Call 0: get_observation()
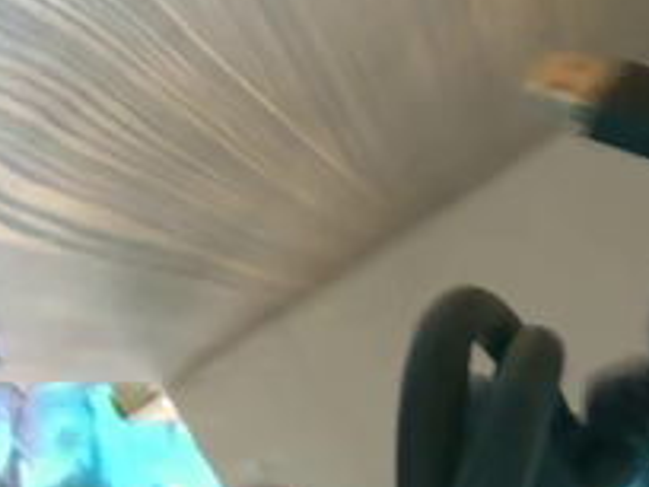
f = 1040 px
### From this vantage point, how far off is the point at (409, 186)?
Relative to the camera, the point at (409, 186) sits at a depth of 83.9 cm.

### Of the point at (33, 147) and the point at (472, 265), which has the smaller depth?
Comparing the point at (33, 147) with the point at (472, 265), the nearer to the camera is the point at (33, 147).

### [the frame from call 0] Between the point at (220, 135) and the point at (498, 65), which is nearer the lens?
Between the point at (498, 65) and the point at (220, 135), the one more in the foreground is the point at (220, 135).

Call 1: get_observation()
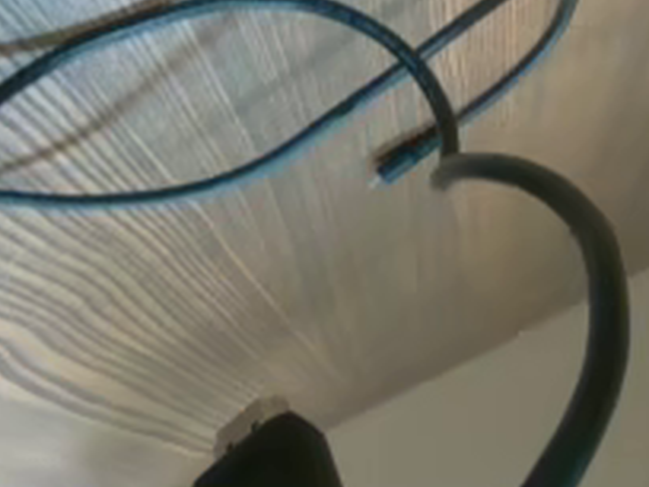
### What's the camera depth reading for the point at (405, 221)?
Measured from the camera, the point at (405, 221) is 58.8 cm away.

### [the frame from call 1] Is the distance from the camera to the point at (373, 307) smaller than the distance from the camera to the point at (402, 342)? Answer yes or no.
yes

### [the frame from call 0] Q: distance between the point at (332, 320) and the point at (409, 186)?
Measured point to point, the point at (332, 320) and the point at (409, 186) are 19.5 cm apart.

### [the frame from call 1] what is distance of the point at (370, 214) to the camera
The depth of the point at (370, 214) is 55.4 cm.

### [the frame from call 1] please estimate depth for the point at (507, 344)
From the lens, the point at (507, 344) is about 100.8 cm away.

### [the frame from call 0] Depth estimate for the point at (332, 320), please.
The distance from the camera to the point at (332, 320) is 98.2 cm.

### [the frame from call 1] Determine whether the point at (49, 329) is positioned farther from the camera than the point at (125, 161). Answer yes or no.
yes

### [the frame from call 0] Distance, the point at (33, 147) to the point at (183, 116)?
Straight-line distance, the point at (33, 147) to the point at (183, 116): 7.9 cm.

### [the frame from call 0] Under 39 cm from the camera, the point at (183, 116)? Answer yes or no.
no

